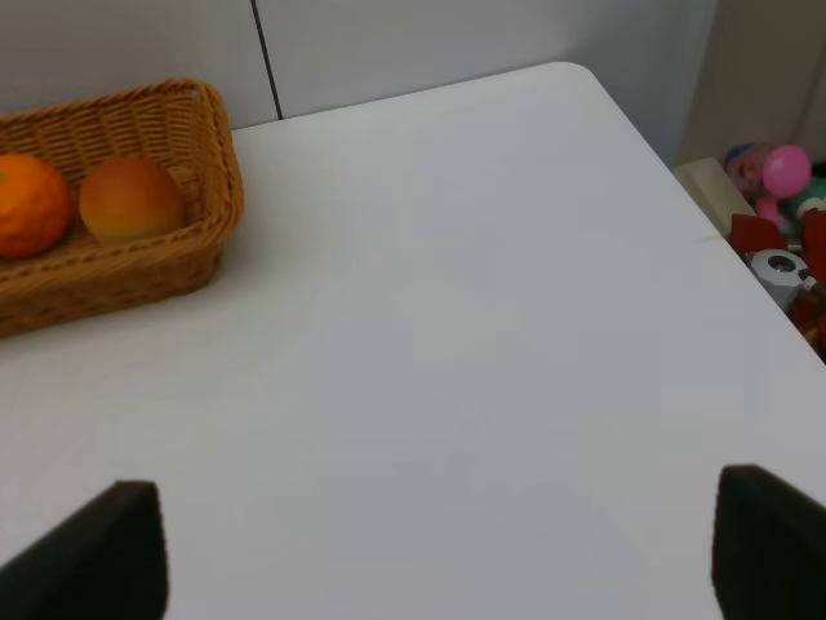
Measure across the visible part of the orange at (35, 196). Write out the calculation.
Actual size ≈ 6.7 cm
Edge pixels: (35, 158), (35, 253)
Apparent size = 253 - 158 = 95 px
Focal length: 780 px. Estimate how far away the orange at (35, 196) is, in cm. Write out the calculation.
Distance = focal length × actual size / apparent size = 780 × 6.7 / 95 = 55.0 cm
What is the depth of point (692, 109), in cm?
83.1
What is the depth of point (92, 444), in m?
0.468
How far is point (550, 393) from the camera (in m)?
0.466
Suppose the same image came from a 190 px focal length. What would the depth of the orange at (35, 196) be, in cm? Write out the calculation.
Distance = focal length × actual size / apparent size = 190 × 6.7 / 95 = 13.4 cm
